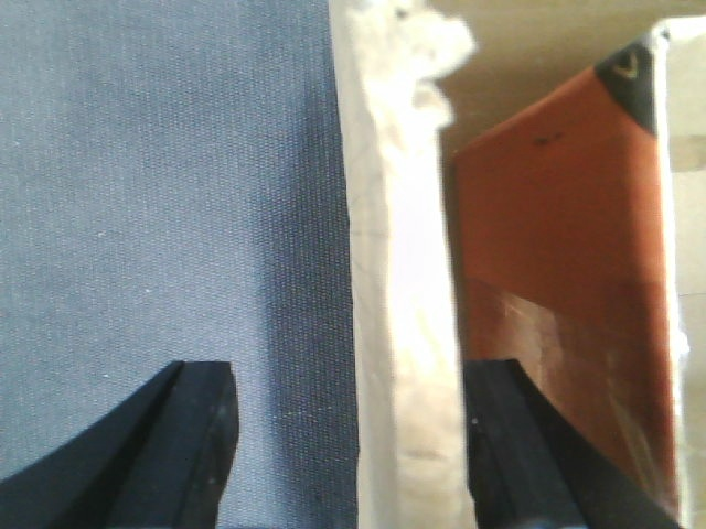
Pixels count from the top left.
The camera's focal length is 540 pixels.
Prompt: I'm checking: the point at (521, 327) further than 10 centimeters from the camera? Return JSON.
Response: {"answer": true}

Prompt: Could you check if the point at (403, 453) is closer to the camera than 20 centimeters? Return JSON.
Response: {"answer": true}

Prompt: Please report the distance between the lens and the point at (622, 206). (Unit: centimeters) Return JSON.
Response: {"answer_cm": 10.0}

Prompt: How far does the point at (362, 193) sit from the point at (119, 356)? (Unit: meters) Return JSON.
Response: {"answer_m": 0.188}

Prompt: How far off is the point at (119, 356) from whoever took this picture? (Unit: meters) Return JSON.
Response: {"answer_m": 0.247}

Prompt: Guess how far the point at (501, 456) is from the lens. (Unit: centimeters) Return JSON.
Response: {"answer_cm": 8.1}

